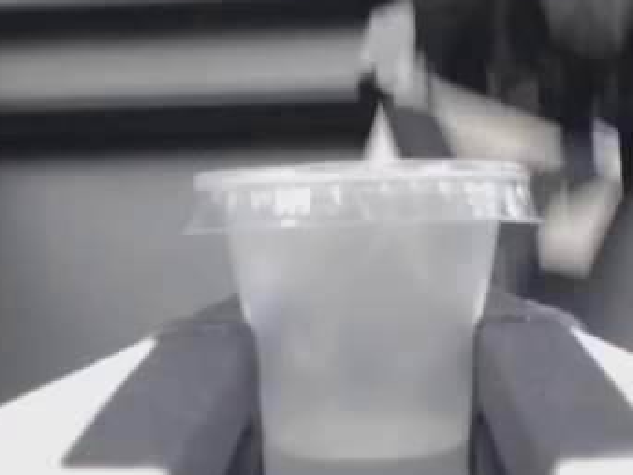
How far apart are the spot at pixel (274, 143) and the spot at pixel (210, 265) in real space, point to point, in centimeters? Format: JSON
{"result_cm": 11.7}
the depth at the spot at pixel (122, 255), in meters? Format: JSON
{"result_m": 0.545}
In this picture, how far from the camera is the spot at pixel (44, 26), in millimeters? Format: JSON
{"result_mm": 822}
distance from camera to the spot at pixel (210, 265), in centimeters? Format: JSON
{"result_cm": 52.6}
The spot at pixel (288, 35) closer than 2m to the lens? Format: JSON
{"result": true}
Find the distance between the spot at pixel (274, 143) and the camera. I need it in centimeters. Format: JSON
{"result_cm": 62.3}
